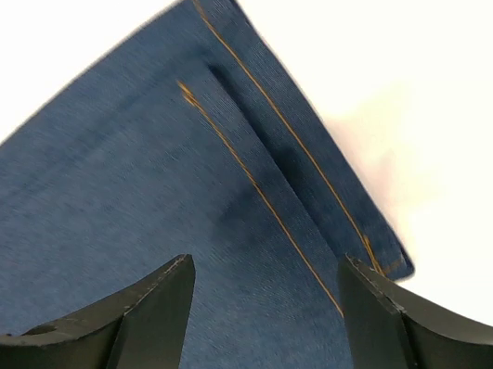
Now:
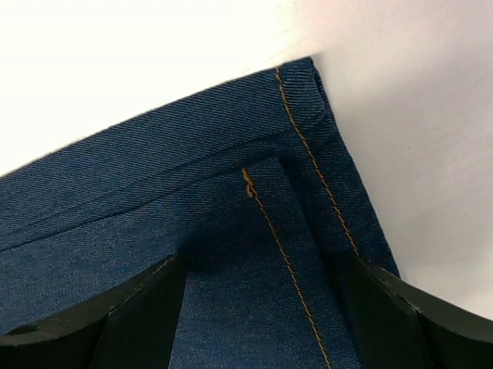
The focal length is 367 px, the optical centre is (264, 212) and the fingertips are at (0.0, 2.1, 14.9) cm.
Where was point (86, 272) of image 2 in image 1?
[78, 218]
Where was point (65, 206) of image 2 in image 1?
[49, 159]
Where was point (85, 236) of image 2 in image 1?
[70, 182]
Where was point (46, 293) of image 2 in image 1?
[50, 248]
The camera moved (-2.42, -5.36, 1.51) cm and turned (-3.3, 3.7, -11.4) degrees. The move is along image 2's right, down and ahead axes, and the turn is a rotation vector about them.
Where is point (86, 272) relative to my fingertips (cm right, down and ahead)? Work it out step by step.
Same point in image 1: (78, 218)
Lens distortion: small
Without the rotation = (78, 218) rotated by (3.3, -3.7, 11.4) degrees = (51, 156)
Shift in y = 156 - 272 = -116 px
Pixels from centre = 156 - 212 = -56 px
Depth = (focal length × move down - pixels from centre × move ahead) / shift = (367 × (-5.36) - (-56) × 1.51) / (-116) = (-1967.12 - (-84.56)) / (-116) = -1882.56 / (-116) = 16.2 cm
Right of the camera = (x - centre x) × depth / focal length = (86 - 264) × 16.2 / 367 = -7.9 cm
Down from the camera = (y - centre y) × depth / focal length = (272 - 212) × 16.2 / 367 = 2.6 cm
From the fingertips = (right, down, depth) - fingertips = (-7.9, 2.6, 16.2) - (0.0, 2.1, 14.9) = (-7.9, 0.5, 1.3) cm
Between the fingers? no
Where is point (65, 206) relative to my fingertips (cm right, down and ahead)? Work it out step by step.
Same point in image 1: (49, 159)
Lens distortion: small
Without the rotation = (49, 159) rotated by (3.3, -3.7, 11.4) degrees = (31, 88)
Shift in y = 88 - 206 = -118 px
Pixels from centre = 88 - 212 = -124 px
Depth = (focal length × move down - pixels from centre × move ahead) / shift = (367 × (-5.36) - (-124) × 1.51) / (-118) = (-1967.12 - (-187.24)) / (-118) = -1779.88 / (-118) = 15.1 cm
Right of the camera = (x - centre x) × depth / focal length = (65 - 264) × 15.1 / 367 = -8.2 cm
Down from the camera = (y - centre y) × depth / focal length = (206 - 212) × 15.1 / 367 = -0.2 cm
From the fingertips = (right, down, depth) - fingertips = (-8.2, -0.2, 15.1) - (0.0, 2.1, 14.9) = (-8.2, -2.3, 0.2) cm
Between the fingers? no
